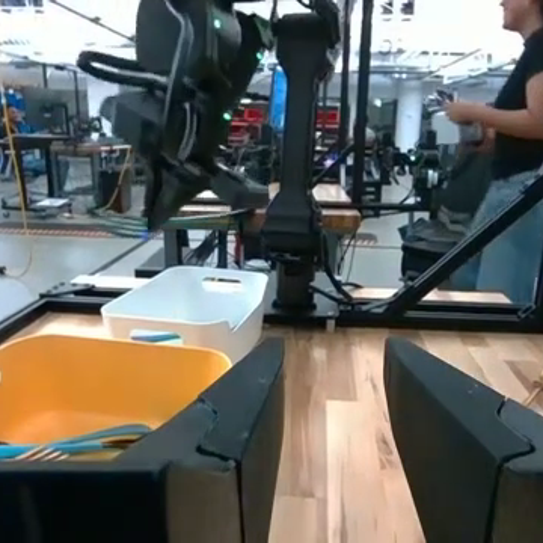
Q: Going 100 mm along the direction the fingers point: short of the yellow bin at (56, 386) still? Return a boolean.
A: true
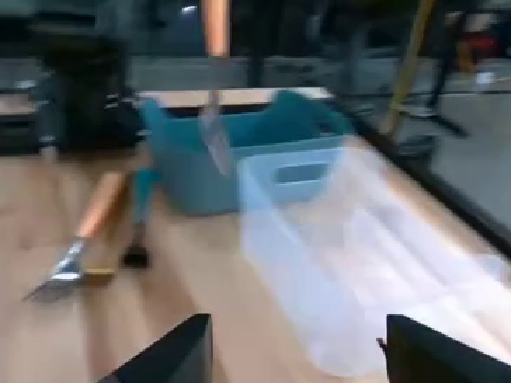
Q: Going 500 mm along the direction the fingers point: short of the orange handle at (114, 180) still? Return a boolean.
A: false
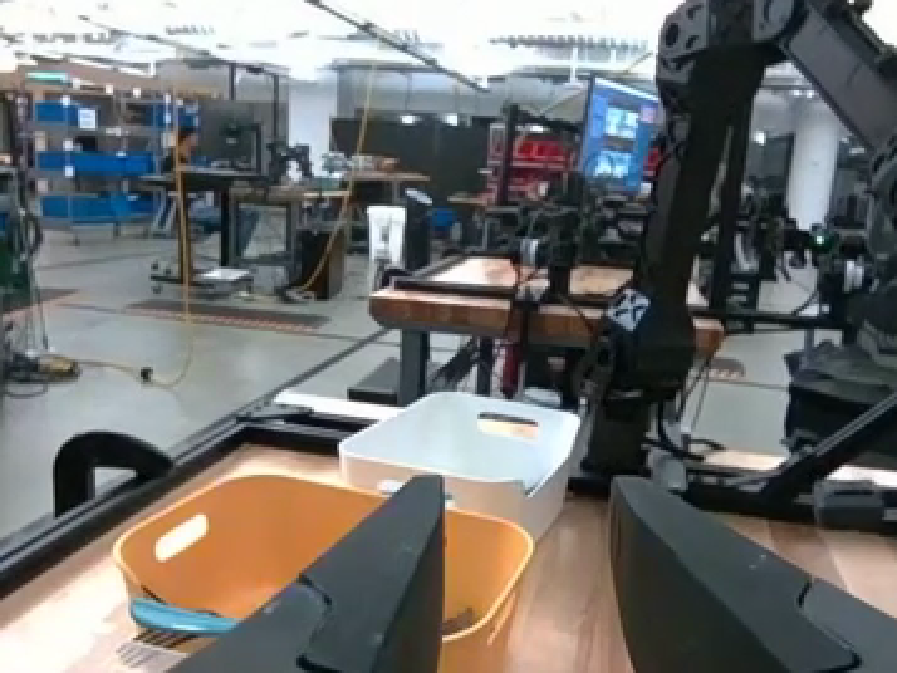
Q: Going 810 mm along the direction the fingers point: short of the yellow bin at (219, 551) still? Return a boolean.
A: false
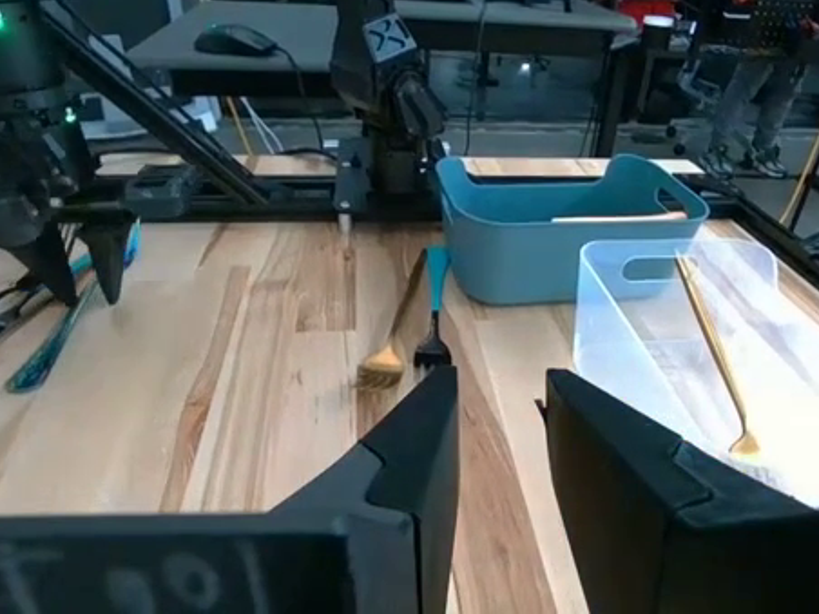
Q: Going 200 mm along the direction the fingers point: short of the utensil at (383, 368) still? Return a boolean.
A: true
